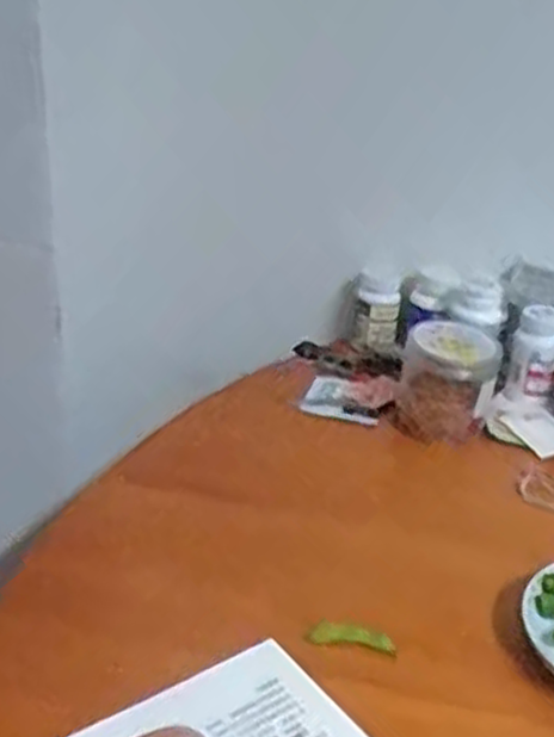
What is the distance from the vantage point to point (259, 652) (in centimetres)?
55.5

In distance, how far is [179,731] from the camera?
1.651 ft

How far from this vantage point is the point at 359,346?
98.1 cm

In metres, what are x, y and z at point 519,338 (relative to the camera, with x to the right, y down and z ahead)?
(0.245, -0.031, 0.903)

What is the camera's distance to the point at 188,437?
762mm

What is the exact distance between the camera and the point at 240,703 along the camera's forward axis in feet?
1.703

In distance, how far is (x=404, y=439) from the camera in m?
0.824

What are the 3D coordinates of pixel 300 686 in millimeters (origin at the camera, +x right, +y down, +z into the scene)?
(13, 191, 529)

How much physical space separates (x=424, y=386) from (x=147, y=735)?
413mm

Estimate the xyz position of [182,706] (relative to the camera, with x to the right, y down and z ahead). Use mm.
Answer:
(-56, 198, 518)

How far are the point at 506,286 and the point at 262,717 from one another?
1.857 feet

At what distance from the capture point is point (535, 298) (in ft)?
3.057

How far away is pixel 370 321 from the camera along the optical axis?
0.974m

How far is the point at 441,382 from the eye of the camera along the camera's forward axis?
79.7 cm

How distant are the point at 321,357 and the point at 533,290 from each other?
231 mm
